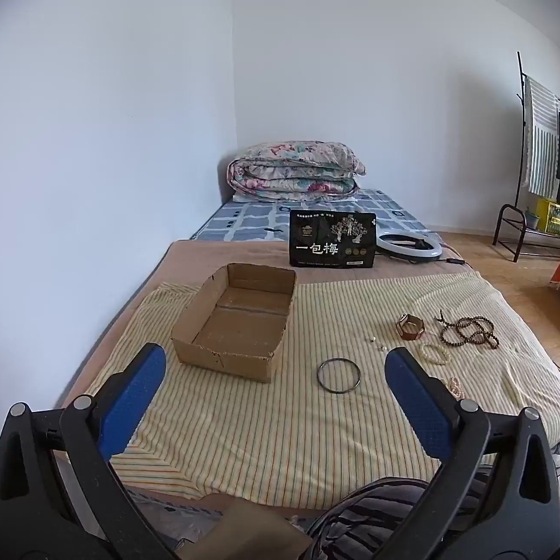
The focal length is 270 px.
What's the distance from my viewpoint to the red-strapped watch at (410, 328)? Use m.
Roughly 0.468 m.

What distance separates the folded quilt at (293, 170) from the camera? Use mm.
Roughly 1340 mm.

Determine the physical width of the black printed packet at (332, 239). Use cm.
Roughly 14.9 cm.

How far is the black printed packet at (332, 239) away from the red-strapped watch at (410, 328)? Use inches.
Roughly 12.4 in.

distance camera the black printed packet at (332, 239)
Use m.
Roughly 0.685 m.

